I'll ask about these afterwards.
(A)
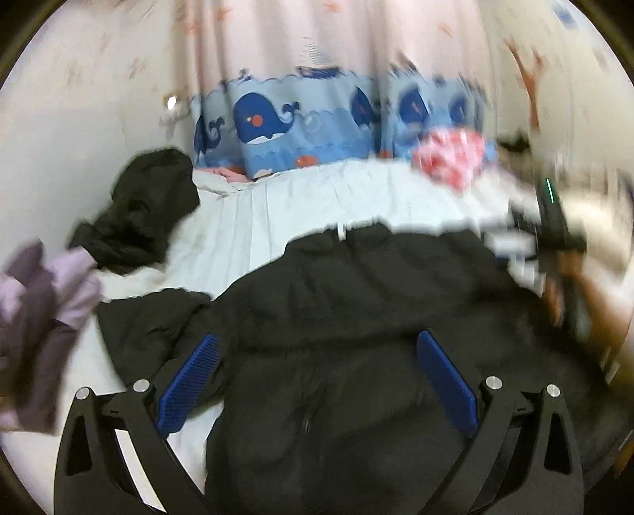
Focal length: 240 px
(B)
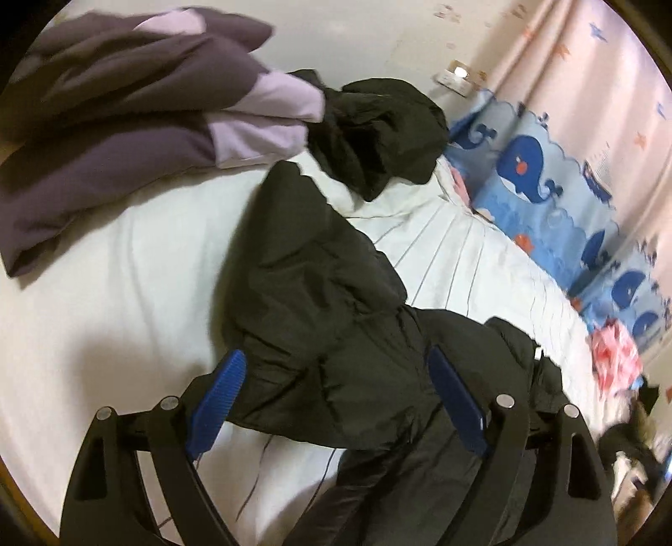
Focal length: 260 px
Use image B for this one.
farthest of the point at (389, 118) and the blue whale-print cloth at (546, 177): the blue whale-print cloth at (546, 177)
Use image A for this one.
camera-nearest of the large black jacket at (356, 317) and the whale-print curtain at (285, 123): the large black jacket
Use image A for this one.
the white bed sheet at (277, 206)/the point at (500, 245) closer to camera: the point at (500, 245)
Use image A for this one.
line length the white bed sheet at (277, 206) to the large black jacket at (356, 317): 21 inches
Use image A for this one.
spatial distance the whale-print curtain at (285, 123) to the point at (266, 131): 4 inches
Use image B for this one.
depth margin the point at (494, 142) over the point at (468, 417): 27 inches
